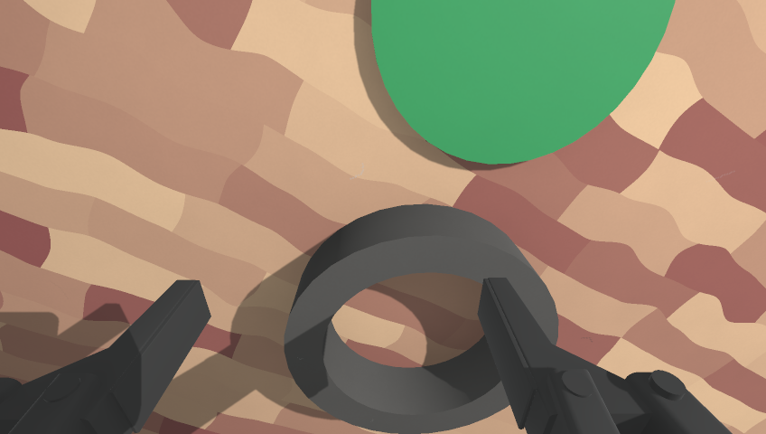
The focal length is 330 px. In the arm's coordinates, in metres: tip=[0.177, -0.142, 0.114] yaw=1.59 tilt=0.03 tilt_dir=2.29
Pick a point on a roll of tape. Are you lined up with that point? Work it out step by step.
Roll of tape: pixel (382, 258)
Going straight down, the gripper lands at: (352, 219)
Offset right in the image ≈ 0.011 m
Offset up in the image ≈ -0.001 m
Image right, in the arm's axes = (cos(yaw), sin(yaw)) = (cos(1.59), sin(1.59)) = (-0.019, 1.000)
Image up, in the arm's axes = (-sin(yaw), cos(yaw)) = (-1.000, -0.019)
Move = offset right × image right + offset up × image up = 0.011 × (-0.019, 1.000) + (-0.001) × (-1.000, -0.019) = (0.001, 0.011) m
New position = tip + move = (0.177, -0.142) + (0.001, 0.011) = (0.178, -0.131) m
Length of the move = √(0.001² + 0.011²) = 0.011 m
Lined up (within 0.02 m)? 0.011 < 0.02, so yes
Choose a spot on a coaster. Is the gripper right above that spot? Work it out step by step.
Coaster: pixel (512, 69)
Going straight down, the gripper lands at: (352, 219)
Offset right in the image ≈ 0.051 m
Offset up in the image ≈ 0.053 m
Image right, in the arm's axes = (cos(yaw), sin(yaw)) = (cos(1.59), sin(1.59)) = (-0.019, 1.000)
Image up, in the arm's axes = (-sin(yaw), cos(yaw)) = (-1.000, -0.019)
Move = offset right × image right + offset up × image up = 0.051 × (-0.019, 1.000) + 0.053 × (-1.000, -0.019) = (-0.054, 0.050) m
New position = tip + move = (0.177, -0.142) + (-0.054, 0.050) = (0.123, -0.092) m
Length of the move = √((-0.054)² + 0.050²) = 0.074 m
Lined up (within 0.02 m)? 0.074 ≥ 0.02, so no
